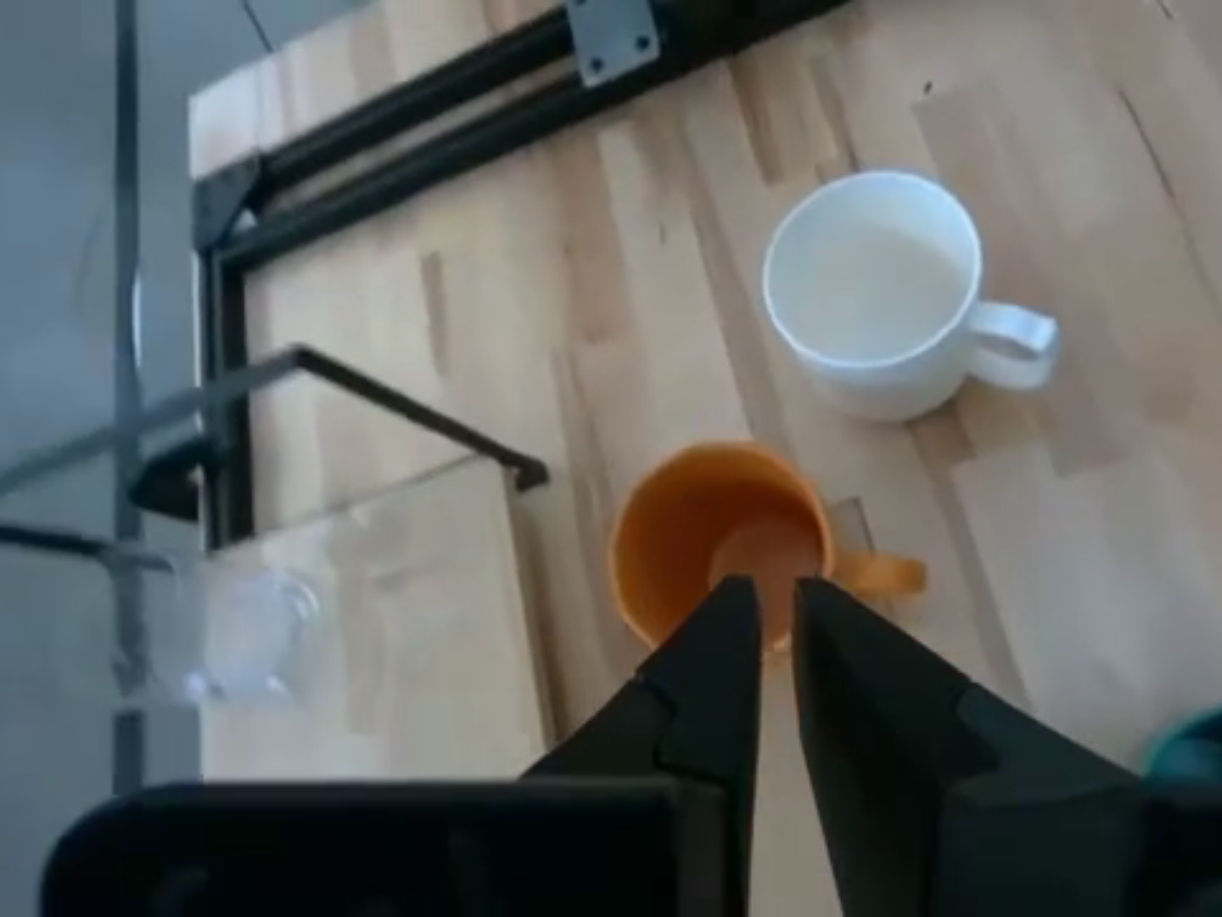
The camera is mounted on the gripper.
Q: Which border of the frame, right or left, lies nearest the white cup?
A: right
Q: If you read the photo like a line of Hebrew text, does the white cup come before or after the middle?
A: before
